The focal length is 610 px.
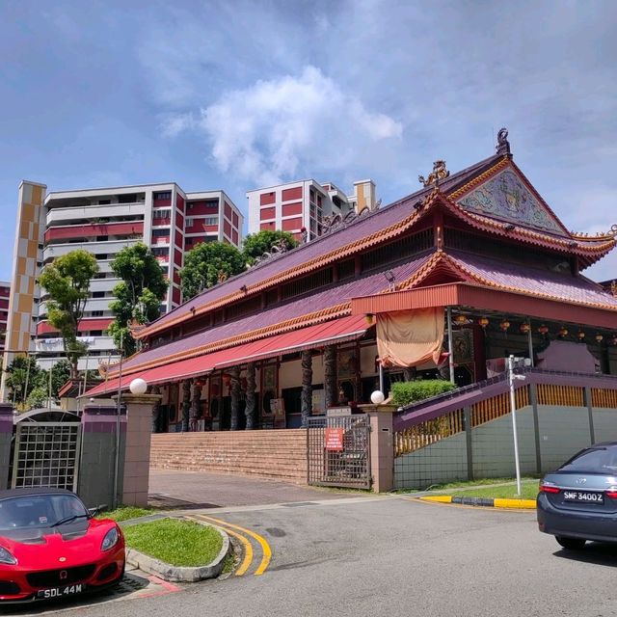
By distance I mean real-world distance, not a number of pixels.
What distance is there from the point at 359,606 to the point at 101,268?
7946 cm

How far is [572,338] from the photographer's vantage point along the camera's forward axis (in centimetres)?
2400

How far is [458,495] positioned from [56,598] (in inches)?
387

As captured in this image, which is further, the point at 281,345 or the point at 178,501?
the point at 281,345

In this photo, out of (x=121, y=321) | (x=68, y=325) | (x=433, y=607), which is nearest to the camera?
(x=433, y=607)

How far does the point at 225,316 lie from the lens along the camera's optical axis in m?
36.6

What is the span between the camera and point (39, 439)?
11.6 meters

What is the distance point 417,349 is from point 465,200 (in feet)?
25.4

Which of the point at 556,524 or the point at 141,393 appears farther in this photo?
the point at 141,393

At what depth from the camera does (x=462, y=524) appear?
10219 millimetres

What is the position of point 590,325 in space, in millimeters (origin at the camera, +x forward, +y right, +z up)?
(22281, 10361, -620)

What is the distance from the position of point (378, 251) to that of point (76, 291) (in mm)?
33377

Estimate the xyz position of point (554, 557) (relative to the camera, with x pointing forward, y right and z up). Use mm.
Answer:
(7367, 2992, -3028)

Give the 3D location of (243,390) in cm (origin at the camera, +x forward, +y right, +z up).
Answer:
(3123, -335, -425)

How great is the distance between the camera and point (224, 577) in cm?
731

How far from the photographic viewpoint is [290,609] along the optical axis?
566 cm

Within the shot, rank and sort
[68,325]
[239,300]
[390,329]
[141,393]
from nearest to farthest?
[141,393]
[390,329]
[239,300]
[68,325]

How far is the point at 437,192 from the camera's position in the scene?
2062cm

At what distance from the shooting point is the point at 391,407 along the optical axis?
1566 cm

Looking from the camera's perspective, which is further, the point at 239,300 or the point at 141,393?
the point at 239,300

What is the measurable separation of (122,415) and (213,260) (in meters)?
51.6

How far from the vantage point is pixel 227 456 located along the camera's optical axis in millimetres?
22938

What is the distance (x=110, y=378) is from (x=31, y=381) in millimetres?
29342
